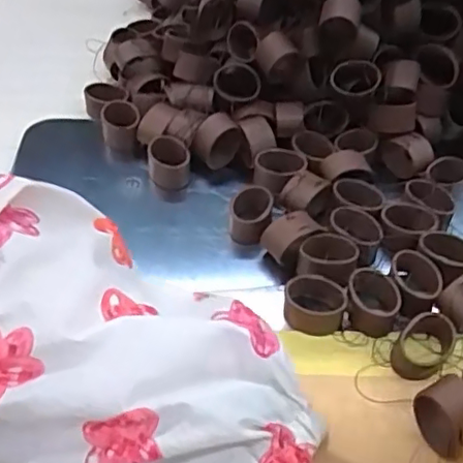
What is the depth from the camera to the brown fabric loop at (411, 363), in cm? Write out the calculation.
Opposite edges: (423, 312), (422, 380)
Actual size across the view ≈ 3.3 cm
Apparent size = √((423 − 422)² + (380 − 312)²) = 68 px
Focal length ≈ 620 px
Distance from the camera = focal length × actual size ÷ apparent size = 620 × 3.3 ÷ 68 = 30.1 cm
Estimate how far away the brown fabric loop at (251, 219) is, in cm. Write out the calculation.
Opposite edges: (251, 184), (251, 245)
Actual size across the view ≈ 3.5 cm
Apparent size = 245 − 184 = 61 px
Distance from the camera = focal length × actual size ÷ apparent size = 620 × 3.5 ÷ 61 = 35.6 cm
